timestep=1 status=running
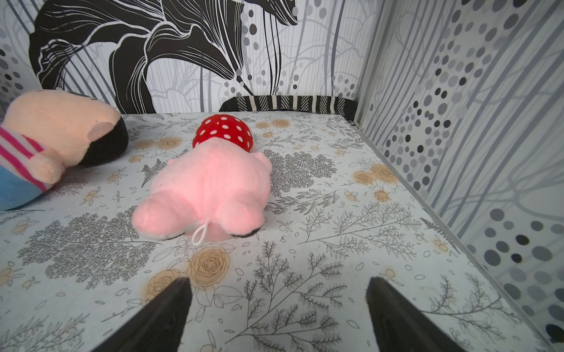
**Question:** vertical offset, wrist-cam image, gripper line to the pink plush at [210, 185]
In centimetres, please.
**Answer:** up 1.1 cm

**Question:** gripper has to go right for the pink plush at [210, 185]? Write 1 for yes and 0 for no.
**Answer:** 0

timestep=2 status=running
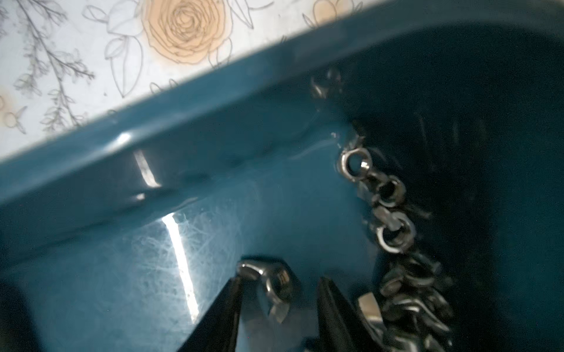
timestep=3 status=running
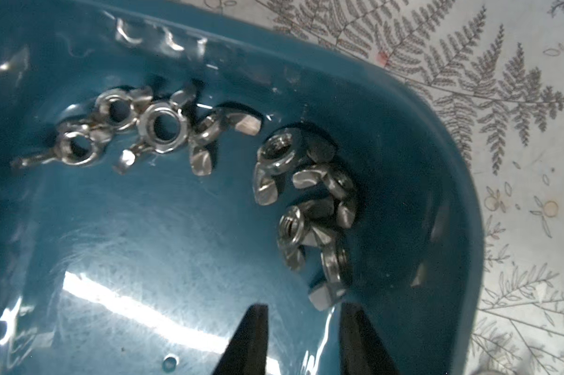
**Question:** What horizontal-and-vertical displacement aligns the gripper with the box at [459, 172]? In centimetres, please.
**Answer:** right 3.9 cm, then up 4.5 cm

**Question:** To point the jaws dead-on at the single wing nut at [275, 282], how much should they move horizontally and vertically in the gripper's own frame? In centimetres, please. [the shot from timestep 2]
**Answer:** left 0.2 cm, then up 0.3 cm

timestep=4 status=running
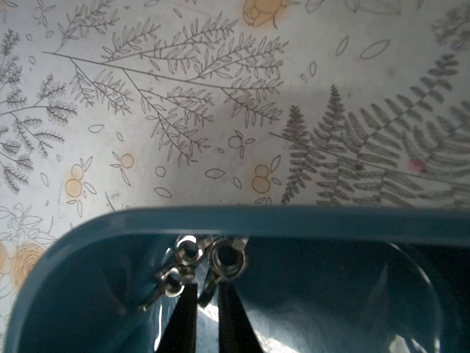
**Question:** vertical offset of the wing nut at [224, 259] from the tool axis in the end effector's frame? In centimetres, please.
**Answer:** up 0.3 cm

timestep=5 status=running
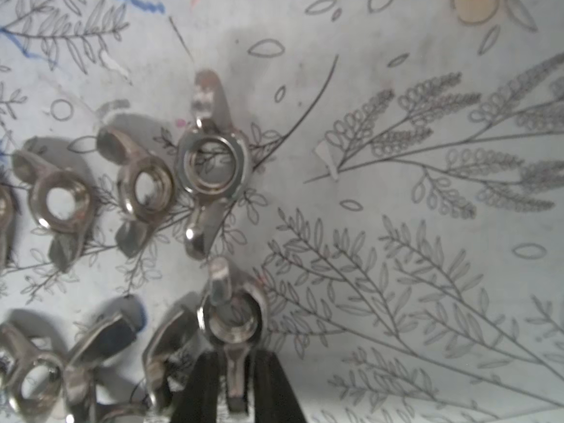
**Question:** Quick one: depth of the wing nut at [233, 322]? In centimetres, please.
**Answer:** 9.5 cm

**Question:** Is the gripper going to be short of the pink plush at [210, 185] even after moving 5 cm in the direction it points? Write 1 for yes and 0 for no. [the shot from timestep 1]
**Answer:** 1

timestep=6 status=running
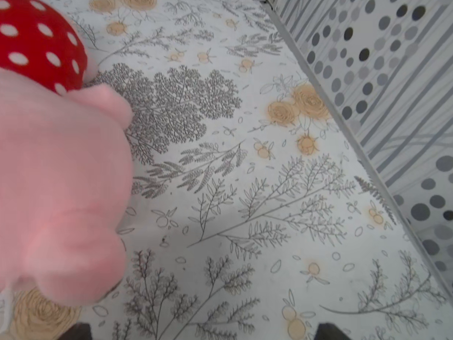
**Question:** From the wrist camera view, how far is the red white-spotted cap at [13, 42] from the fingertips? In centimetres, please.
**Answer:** 17.1 cm

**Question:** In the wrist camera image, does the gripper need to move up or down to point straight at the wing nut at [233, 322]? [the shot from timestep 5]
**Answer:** up

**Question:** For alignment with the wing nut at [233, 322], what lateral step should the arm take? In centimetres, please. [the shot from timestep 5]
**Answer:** left 0.1 cm

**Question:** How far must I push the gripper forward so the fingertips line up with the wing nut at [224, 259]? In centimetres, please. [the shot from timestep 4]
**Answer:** 1.6 cm

